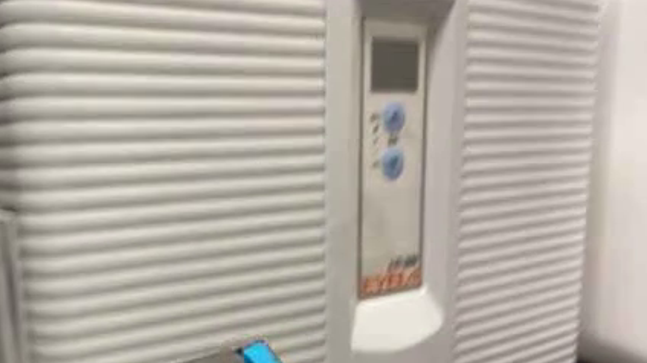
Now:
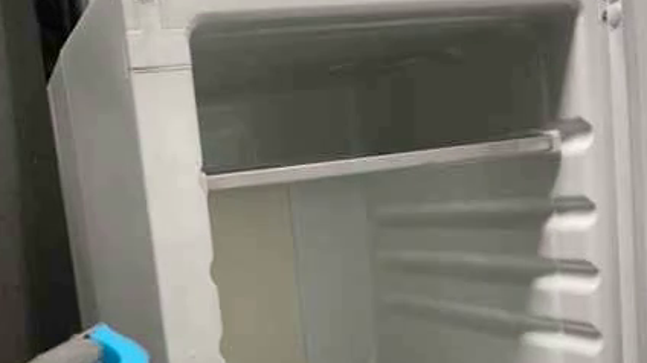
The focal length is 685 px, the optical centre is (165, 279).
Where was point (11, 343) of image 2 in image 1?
out of view
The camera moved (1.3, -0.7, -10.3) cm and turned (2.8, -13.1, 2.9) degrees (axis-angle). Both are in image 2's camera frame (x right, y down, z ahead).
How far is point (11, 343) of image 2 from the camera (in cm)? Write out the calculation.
Match in image 1: out of view, so can't triangulate
Depth: about 58.5 cm
